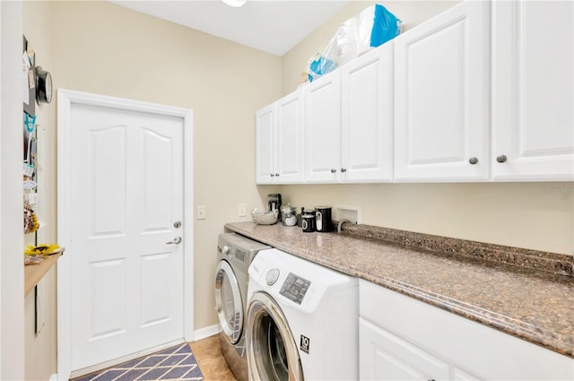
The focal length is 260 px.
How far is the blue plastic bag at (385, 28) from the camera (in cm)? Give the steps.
Opposite edges: (377, 3), (377, 46)
Physical size ≈ 24.8 cm
Apparent size = 46 - 3 = 43 px
Distance = focal length · physical size / apparent size = 260 · 24.8 / 43 = 150.0 cm
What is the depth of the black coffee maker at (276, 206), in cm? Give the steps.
Opposite edges: (277, 193), (277, 222)
Physical size ≈ 29.0 cm
Apparent size = 222 - 193 = 29 px
Distance = focal length · physical size / apparent size = 260 · 29.0 / 29 = 260.0 cm
